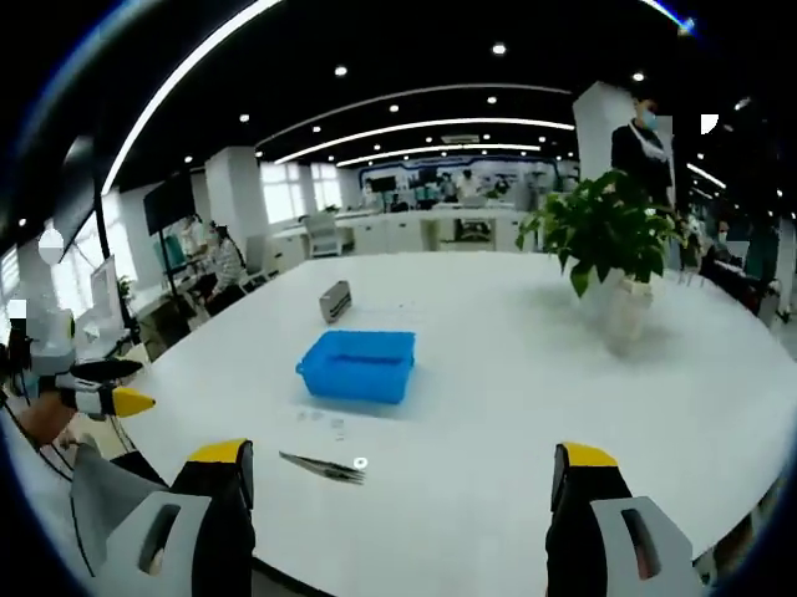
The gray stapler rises four centimetres from the table.
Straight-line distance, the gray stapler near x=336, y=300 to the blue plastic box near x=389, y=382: thirty centimetres.
